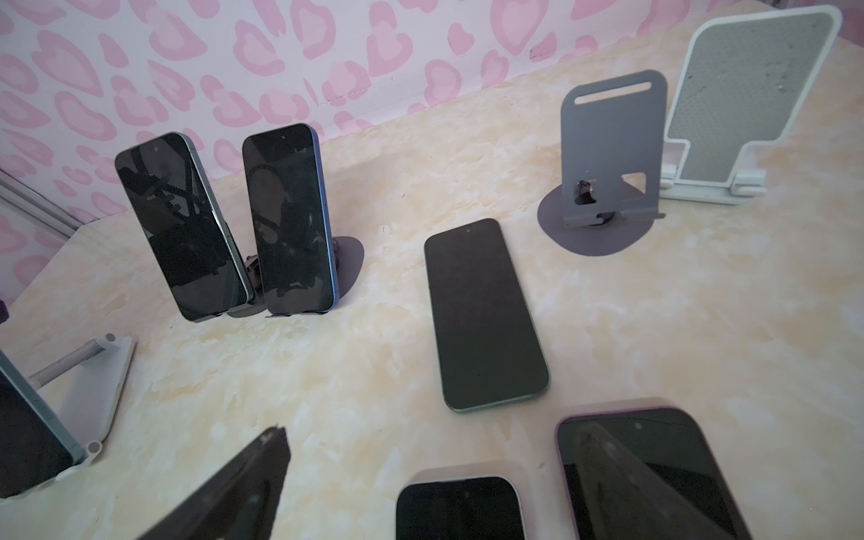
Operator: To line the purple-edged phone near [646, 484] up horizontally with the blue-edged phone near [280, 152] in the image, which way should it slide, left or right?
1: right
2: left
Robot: 2
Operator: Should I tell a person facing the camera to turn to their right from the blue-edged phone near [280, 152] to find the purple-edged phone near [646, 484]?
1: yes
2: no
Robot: 2
